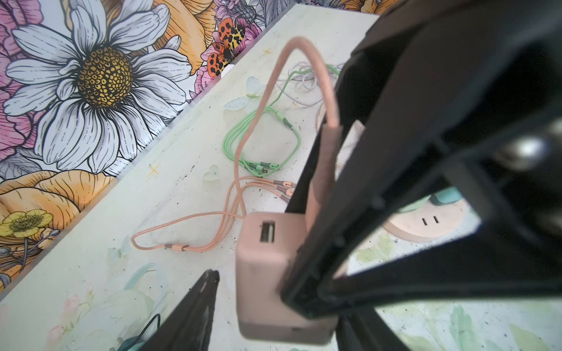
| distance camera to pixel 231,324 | 25.3 cm |
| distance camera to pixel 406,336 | 21.3 cm |
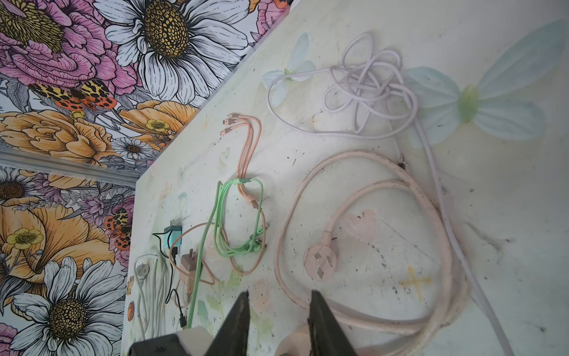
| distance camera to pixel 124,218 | 78.9 cm |
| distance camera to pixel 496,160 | 15.9 cm |
